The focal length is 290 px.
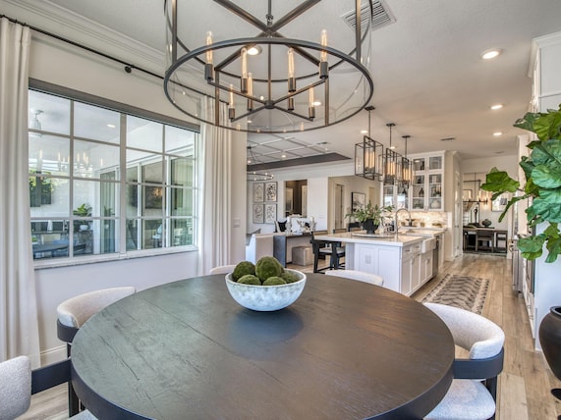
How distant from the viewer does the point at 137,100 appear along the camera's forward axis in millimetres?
2877

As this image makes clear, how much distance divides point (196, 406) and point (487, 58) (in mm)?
3931

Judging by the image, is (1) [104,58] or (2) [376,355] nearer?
(2) [376,355]

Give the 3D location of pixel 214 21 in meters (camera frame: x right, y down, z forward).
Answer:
(-0.55, -1.58, 2.42)

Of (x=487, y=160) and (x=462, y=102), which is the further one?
(x=487, y=160)

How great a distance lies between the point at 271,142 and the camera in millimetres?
6903

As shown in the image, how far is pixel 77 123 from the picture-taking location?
103 inches

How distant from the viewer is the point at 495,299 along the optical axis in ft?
14.7

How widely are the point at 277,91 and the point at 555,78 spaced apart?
284 cm

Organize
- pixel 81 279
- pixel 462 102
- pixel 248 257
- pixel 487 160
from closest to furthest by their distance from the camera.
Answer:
1. pixel 81 279
2. pixel 462 102
3. pixel 248 257
4. pixel 487 160

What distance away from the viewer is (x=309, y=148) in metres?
7.87

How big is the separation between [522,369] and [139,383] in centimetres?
313

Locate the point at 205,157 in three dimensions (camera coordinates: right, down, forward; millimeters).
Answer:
(-873, -612, 3370)

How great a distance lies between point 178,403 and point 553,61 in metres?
3.89

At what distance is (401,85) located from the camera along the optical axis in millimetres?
3736

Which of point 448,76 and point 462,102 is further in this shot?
point 462,102

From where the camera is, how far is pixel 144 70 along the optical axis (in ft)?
9.43

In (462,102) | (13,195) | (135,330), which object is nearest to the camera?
(135,330)

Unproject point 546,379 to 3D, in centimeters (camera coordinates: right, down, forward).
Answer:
(213, 136, 239)

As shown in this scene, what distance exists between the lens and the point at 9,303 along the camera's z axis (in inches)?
80.7

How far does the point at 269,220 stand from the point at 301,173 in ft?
7.01

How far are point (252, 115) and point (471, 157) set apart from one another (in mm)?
9128

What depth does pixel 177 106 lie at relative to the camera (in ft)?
5.43
